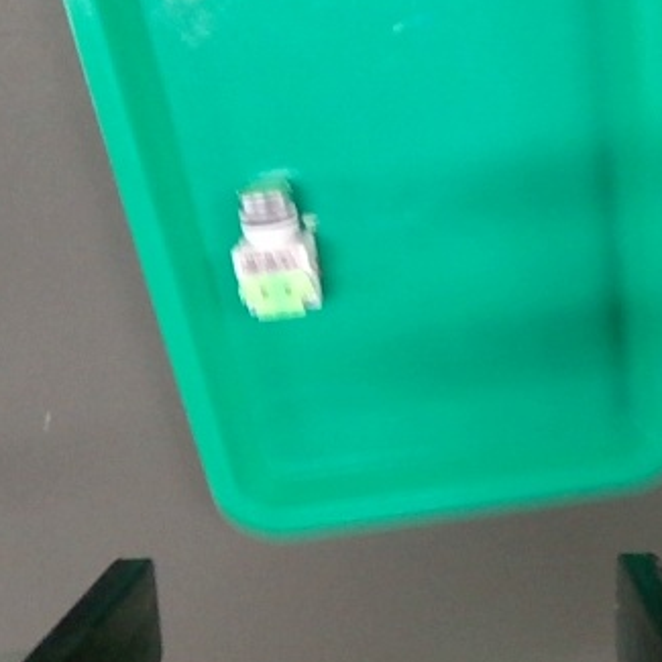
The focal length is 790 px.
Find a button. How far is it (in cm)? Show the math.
Location: (271, 257)
Opposite edges: (265, 182), (283, 317)
Apparent size = √((283 - 265)² + (317 - 182)²) = 136 px
True size ≈ 6.7 cm
Depth = focal length · true size / apparent size = 790 · 6.7 / 136 = 38.9 cm
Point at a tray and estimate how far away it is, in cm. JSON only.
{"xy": [475, 223], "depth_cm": 41.2}
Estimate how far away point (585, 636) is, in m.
0.52
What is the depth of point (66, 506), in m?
0.47
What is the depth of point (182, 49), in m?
0.38
